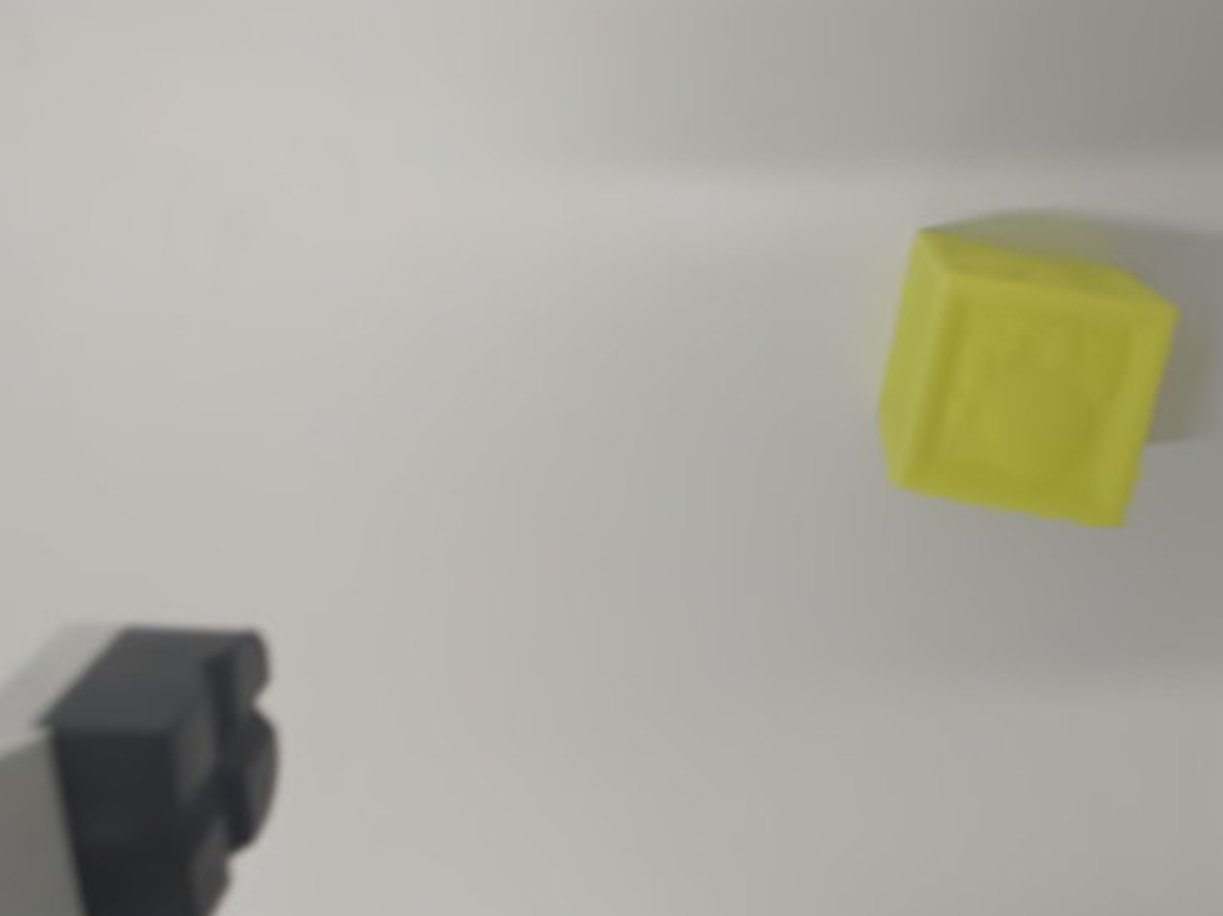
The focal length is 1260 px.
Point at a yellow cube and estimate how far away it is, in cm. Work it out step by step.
Location: (1027, 358)
Endpoints: (998, 506), (1050, 259)
Apparent span = √((1050 - 998)² + (506 - 259)²) = 252 px
Physical span ≈ 6.2 cm
Depth = focal length × physical span / apparent span = 1260 × 6.2 / 252 = 31.0 cm
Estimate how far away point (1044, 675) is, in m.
0.37
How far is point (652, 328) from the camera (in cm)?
34.0
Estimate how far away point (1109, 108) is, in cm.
32.5
